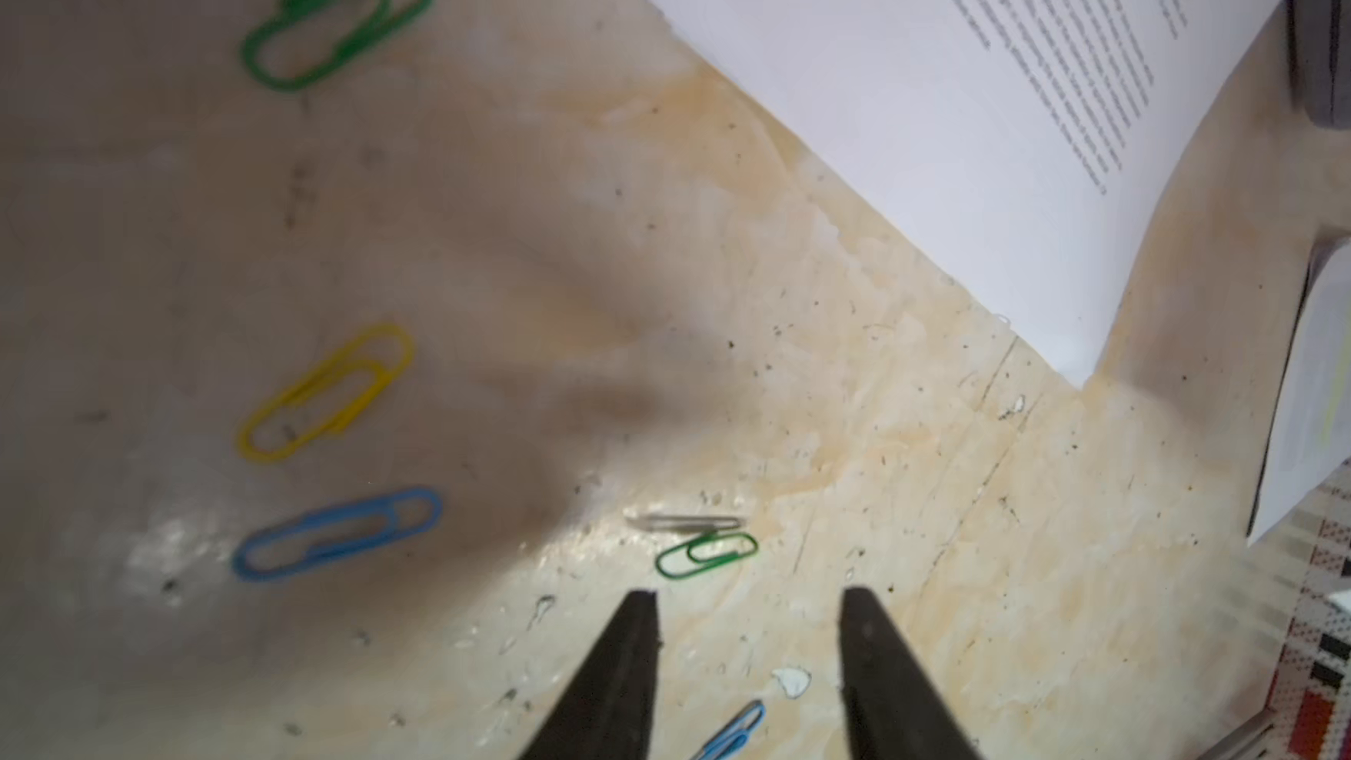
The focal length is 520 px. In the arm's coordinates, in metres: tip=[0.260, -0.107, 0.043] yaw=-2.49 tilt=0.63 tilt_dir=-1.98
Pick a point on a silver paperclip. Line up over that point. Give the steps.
Silver paperclip: pixel (683, 522)
Where the gripper would land: (670, 529)
Offset right in the image ~ 0.004 m
Offset up in the image ~ 0.001 m
Image right, in the arm's axes = (cos(yaw), sin(yaw)) = (cos(-2.49), sin(-2.49)) = (-0.795, -0.606)
Image up, in the arm's axes = (-sin(yaw), cos(yaw)) = (0.606, -0.795)
Move = offset right * image right + offset up * image up = 0.004 * (-0.795, -0.606) + 0.001 * (0.606, -0.795) = (-0.003, -0.003) m
Target = tip + move = (0.260, -0.107) + (-0.003, -0.003) = (0.257, -0.110) m
Distance to move = sqrt((-0.003)**2 + (-0.003)**2) = 0.004 m
Already lined up (within 0.02 m)? 0.004 < 0.02, so yes
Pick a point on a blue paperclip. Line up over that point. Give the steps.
Blue paperclip: pixel (728, 736)
Where the gripper would land: (670, 529)
Offset right in the image ~ 0.017 m
Offset up in the image ~ -0.066 m
Image right, in the arm's axes = (cos(yaw), sin(yaw)) = (cos(-2.49), sin(-2.49)) = (-0.795, -0.606)
Image up, in the arm's axes = (-sin(yaw), cos(yaw)) = (0.606, -0.795)
Move = offset right * image right + offset up * image up = 0.017 * (-0.795, -0.606) + (-0.066) * (0.606, -0.795) = (-0.054, 0.042) m
Target = tip + move = (0.260, -0.107) + (-0.054, 0.042) = (0.206, -0.065) m
Distance to move = sqrt((-0.054)**2 + 0.042**2) = 0.068 m
Already lined up (within 0.02 m)? 0.068 >= 0.02, so no
